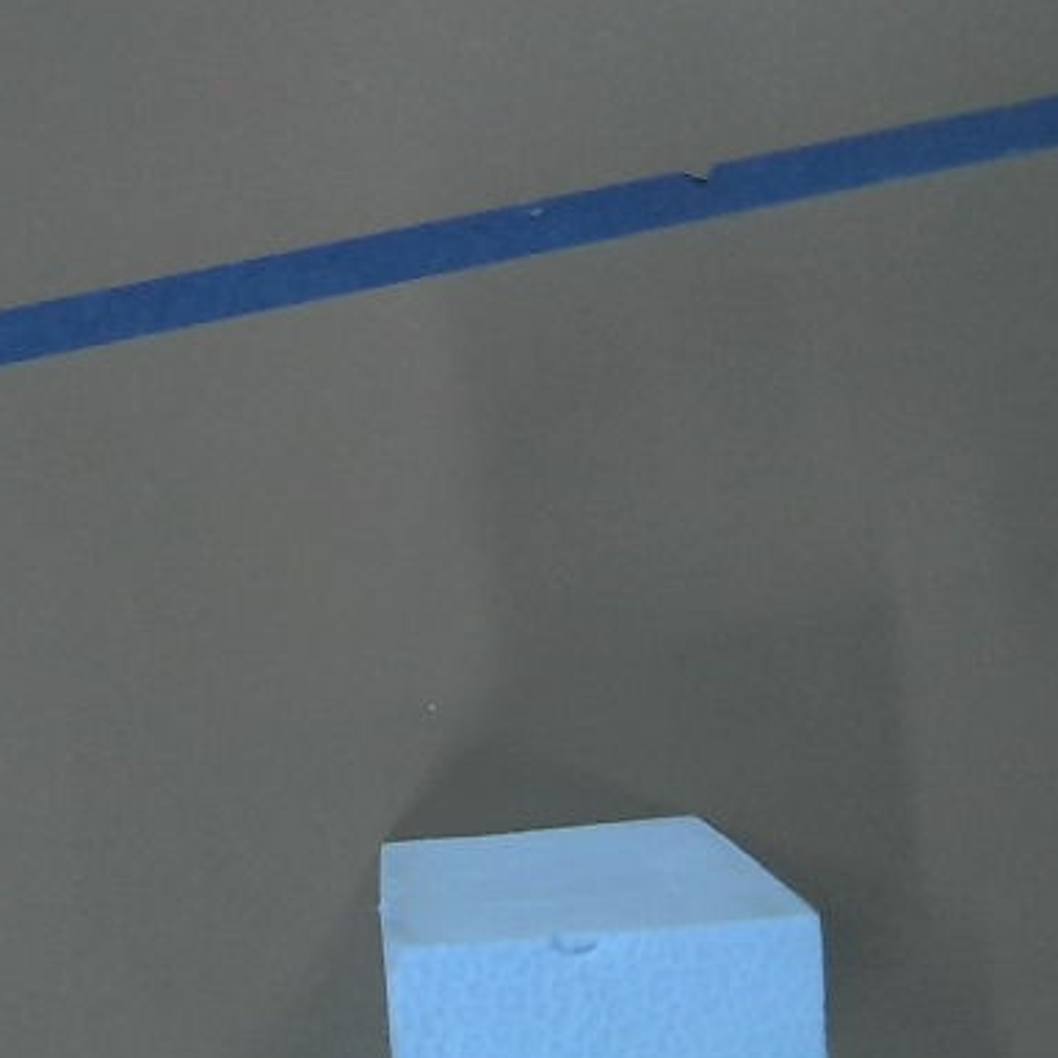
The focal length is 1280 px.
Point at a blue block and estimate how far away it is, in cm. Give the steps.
Pixel: (614, 982)
Opposite edges: (388, 979), (821, 979)
Span in the image = 821 - 388 = 433 px
Physical span ≈ 5.5 cm
Depth = focal length * physical span / span in the image = 1280 * 5.5 / 433 = 16.3 cm
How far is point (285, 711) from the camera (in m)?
0.234
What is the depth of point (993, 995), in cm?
23.1
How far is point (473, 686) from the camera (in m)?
0.236
